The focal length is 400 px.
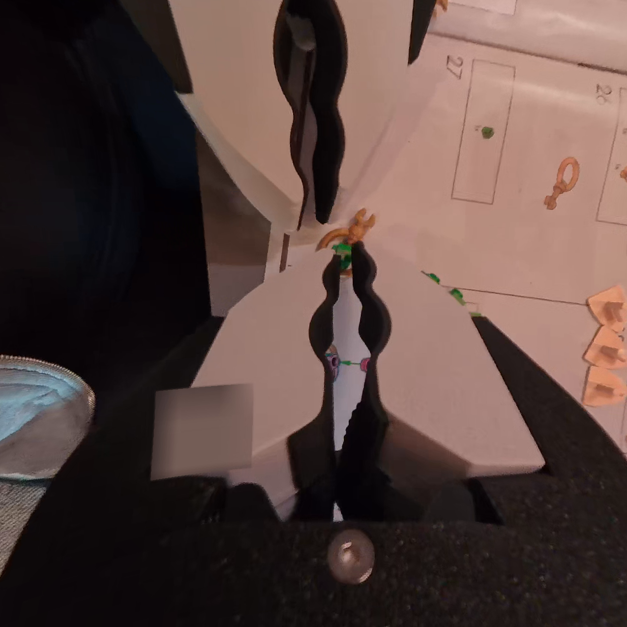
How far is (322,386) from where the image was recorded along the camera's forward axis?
0.078 m

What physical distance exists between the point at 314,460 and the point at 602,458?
49 millimetres

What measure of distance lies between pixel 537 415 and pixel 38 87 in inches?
10.56

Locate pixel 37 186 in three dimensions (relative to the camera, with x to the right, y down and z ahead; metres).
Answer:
(-0.135, -0.064, 0.207)

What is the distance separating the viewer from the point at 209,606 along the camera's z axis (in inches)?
1.93

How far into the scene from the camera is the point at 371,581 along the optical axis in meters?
0.050

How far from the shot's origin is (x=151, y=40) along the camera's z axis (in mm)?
83

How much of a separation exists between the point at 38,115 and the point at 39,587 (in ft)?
0.751

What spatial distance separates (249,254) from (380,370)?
0.087 meters

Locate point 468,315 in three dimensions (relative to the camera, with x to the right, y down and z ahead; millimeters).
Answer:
(38, 0, 92)

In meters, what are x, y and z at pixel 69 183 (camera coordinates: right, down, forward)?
(-0.129, -0.071, 0.222)

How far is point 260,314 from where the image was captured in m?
0.097

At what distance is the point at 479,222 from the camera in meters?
0.151

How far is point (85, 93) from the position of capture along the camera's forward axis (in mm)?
242

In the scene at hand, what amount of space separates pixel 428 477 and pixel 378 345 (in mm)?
37

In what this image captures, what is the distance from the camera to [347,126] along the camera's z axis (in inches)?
4.39

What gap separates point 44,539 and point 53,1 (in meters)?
0.321

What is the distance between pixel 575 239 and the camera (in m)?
0.151
